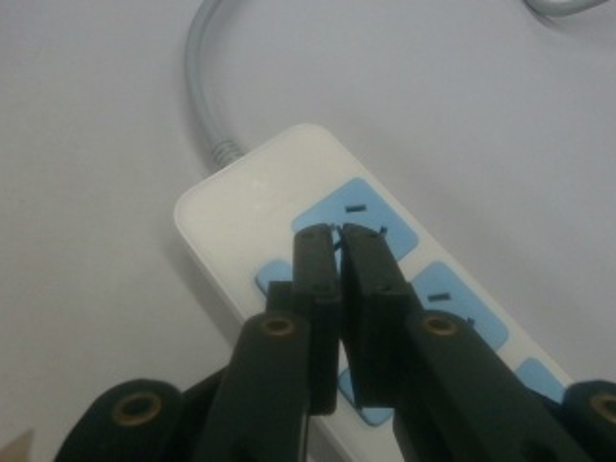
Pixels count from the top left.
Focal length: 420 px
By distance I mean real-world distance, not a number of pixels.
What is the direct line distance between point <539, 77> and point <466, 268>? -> 4.9 in
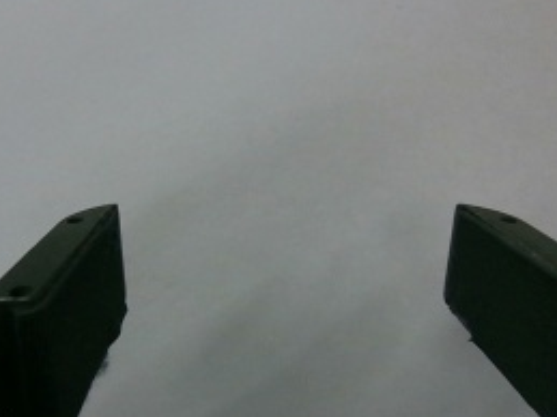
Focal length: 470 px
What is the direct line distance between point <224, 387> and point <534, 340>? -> 3.0 in
